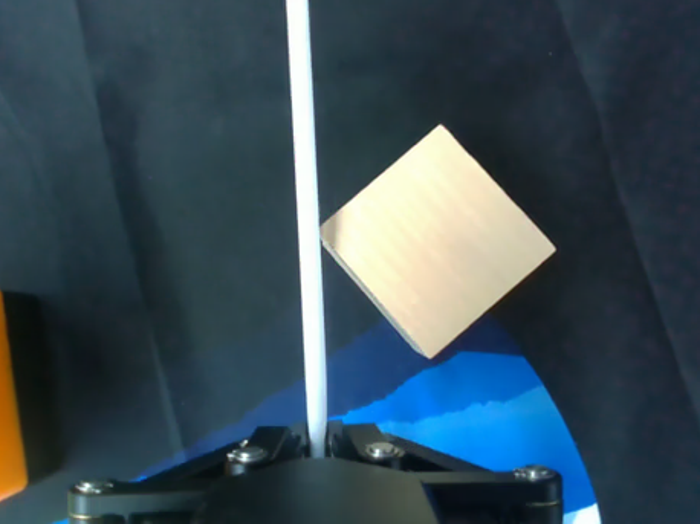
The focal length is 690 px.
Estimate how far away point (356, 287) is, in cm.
29.5
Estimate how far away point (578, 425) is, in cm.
28.6
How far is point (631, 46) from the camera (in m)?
0.304
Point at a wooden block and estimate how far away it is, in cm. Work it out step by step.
Pixel: (431, 239)
Edges: (379, 177), (491, 306)
Span in the image = √((491 - 379)² + (306 - 177)²) = 171 px
Real span ≈ 5.9 cm
Depth = focal length · real span / span in the image = 690 · 5.9 / 171 = 23.8 cm
